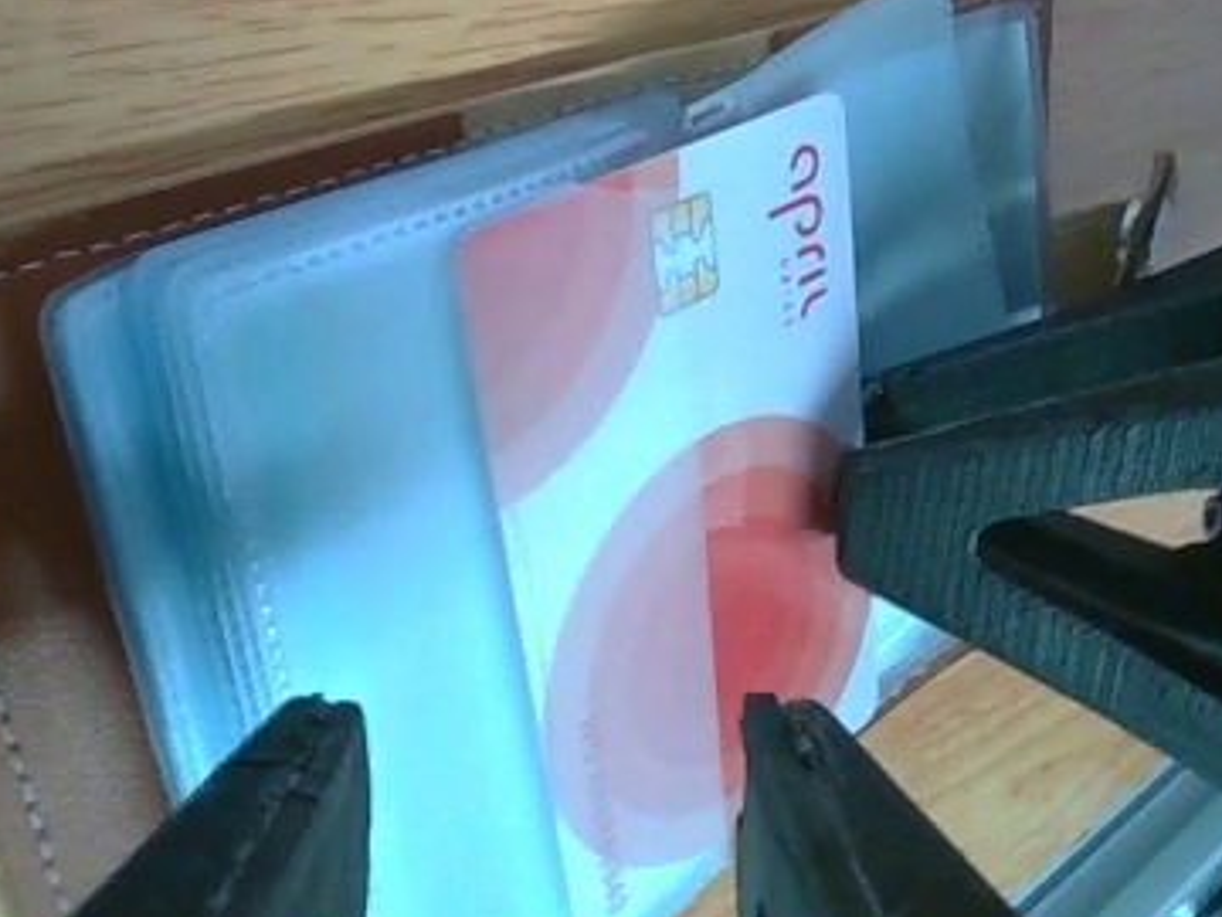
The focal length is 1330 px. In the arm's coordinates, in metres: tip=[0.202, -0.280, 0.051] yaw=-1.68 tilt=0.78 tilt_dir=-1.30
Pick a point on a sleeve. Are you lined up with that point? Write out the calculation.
Sleeve: at (660, 348)
Spot straight below the gripper: (328, 635)
Offset right in the image ≈ 0.040 m
Offset up in the image ≈ 0.020 m
Image right, in the arm's axes = (cos(yaw), sin(yaw)) = (cos(-1.68), sin(-1.68)) = (-0.109, -0.994)
Image up, in the arm's axes = (-sin(yaw), cos(yaw)) = (0.994, -0.109)
Move = offset right * image right + offset up * image up = 0.040 * (-0.109, -0.994) + 0.020 * (0.994, -0.109) = (0.016, -0.042) m
Target = tip + move = (0.202, -0.280) + (0.016, -0.042) = (0.218, -0.322) m
Length of the move = sqrt(0.016^2 + (-0.042)^2) = 0.045 m
Lined up (within 0.02 m)? 0.045 >= 0.02, so no
